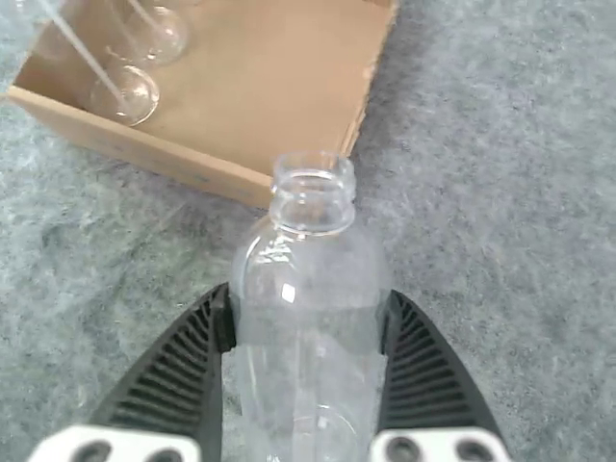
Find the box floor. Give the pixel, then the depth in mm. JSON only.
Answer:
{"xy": [261, 87], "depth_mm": 284}

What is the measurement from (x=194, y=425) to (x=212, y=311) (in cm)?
4.1

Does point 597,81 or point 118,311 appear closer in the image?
point 118,311

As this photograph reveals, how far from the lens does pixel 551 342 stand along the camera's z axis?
0.810ft

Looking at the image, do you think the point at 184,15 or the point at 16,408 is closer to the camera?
the point at 16,408

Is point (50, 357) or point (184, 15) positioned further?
point (184, 15)

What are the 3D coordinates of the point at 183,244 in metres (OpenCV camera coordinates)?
(-0.078, 0.008, 0.252)

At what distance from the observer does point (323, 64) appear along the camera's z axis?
0.29 meters

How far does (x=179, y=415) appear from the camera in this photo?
0.280ft

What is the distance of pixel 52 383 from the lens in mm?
228

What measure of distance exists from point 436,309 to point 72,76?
0.24 metres

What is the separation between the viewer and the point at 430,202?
265mm

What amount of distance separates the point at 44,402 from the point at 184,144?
0.529 feet

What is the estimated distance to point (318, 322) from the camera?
12.8 centimetres

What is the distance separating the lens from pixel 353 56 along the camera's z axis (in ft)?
0.95

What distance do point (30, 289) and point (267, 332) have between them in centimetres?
18.3

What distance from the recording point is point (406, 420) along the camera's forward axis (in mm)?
85

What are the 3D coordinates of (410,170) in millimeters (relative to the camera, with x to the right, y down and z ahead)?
(58, -38, 271)
